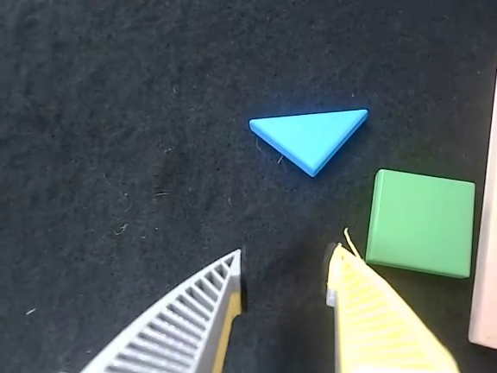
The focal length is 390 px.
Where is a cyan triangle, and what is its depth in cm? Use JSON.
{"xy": [311, 136], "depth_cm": 15.6}
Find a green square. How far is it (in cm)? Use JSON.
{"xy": [424, 224], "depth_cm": 14.1}
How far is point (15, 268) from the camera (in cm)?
16.0
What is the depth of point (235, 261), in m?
0.124
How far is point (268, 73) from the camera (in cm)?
17.3
